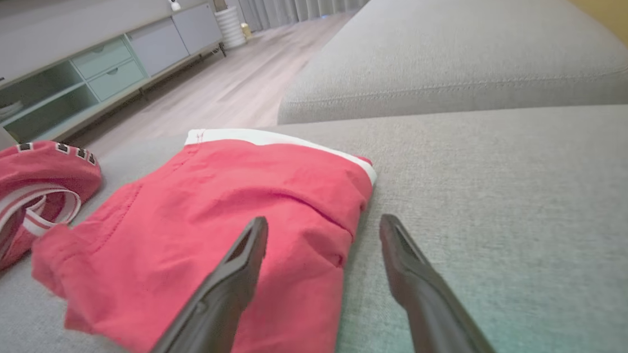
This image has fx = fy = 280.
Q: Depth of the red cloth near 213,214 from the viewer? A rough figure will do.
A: approx. 14 centimeters
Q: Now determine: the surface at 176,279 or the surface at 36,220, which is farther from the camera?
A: the surface at 36,220
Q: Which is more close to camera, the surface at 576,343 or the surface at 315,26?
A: the surface at 576,343
